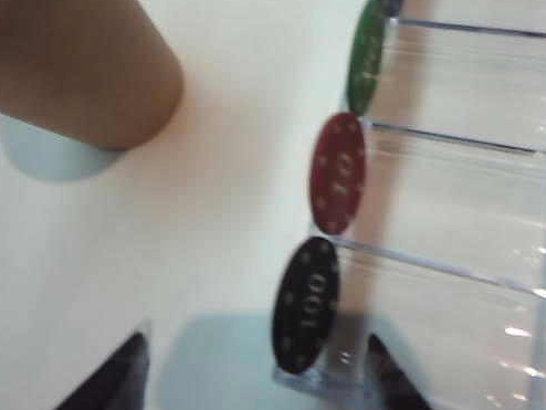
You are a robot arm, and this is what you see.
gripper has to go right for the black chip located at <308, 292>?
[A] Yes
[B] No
A

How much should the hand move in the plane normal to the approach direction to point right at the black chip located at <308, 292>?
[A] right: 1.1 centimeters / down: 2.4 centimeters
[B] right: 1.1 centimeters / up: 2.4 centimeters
A

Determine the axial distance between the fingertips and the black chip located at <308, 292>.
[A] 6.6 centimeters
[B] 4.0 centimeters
B

